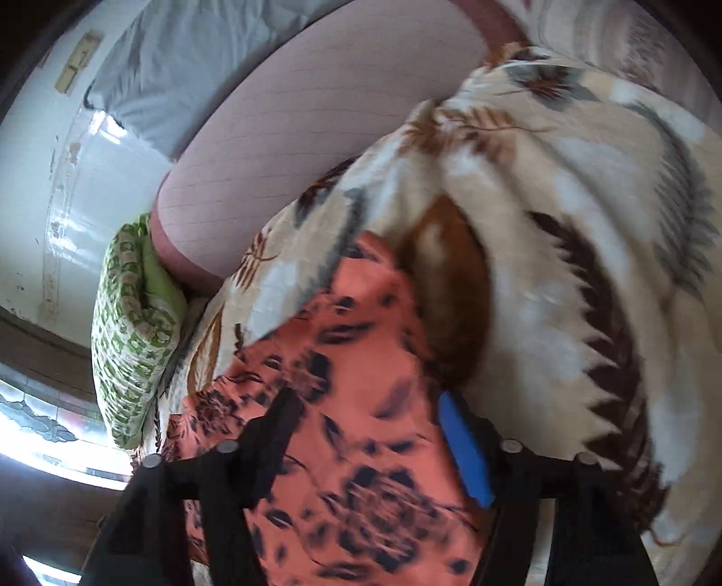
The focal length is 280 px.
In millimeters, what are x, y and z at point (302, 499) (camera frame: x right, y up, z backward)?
(-49, -140, -176)

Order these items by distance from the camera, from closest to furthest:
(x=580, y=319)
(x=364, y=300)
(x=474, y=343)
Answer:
(x=580, y=319) < (x=474, y=343) < (x=364, y=300)

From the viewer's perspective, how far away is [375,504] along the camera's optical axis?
0.140m

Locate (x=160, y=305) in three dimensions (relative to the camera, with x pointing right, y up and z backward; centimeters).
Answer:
(-37.7, 2.2, -40.7)

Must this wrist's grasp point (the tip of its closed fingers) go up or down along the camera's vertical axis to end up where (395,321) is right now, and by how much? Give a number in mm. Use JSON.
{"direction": "up", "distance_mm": 34}

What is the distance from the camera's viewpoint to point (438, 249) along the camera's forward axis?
0.207 metres

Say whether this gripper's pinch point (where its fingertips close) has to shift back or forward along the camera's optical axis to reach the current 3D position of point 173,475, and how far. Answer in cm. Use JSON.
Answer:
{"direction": "back", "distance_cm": 6.8}

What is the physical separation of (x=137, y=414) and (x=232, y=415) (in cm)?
47.0

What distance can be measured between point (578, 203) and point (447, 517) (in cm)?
20.8

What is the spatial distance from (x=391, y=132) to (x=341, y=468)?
406 millimetres

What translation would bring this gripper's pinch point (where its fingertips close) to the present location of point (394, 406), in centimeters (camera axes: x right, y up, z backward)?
(1.5, -1.5, -2.5)

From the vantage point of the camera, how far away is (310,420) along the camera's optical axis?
0.189 metres

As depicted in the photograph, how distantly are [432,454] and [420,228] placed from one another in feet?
0.567

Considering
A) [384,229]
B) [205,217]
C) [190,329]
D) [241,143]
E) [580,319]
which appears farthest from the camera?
[190,329]

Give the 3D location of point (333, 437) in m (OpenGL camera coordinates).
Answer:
(-0.022, -0.081, -0.174)

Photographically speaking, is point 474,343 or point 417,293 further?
point 417,293

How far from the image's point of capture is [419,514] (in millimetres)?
120

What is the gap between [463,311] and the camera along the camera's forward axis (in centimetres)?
18.3

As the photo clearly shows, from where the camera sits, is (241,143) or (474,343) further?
(241,143)

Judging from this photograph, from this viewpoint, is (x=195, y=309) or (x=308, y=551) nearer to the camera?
(x=308, y=551)

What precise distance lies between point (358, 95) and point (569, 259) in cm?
34.5

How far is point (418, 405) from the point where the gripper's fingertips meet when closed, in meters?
0.032

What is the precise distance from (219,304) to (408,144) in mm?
377

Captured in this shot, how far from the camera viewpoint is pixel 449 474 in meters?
0.116

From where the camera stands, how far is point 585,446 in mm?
106

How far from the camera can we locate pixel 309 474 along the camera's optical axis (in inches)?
6.95

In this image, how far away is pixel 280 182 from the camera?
0.370m
